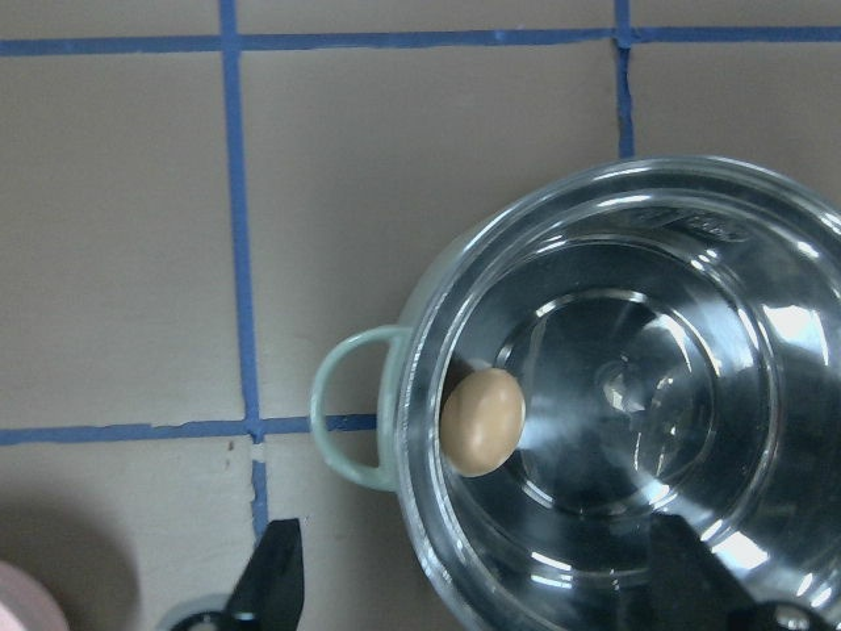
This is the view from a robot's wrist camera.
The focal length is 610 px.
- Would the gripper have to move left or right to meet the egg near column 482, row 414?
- right
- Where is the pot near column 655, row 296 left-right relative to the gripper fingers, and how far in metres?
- 0.120 m right
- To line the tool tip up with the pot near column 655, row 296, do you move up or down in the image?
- up
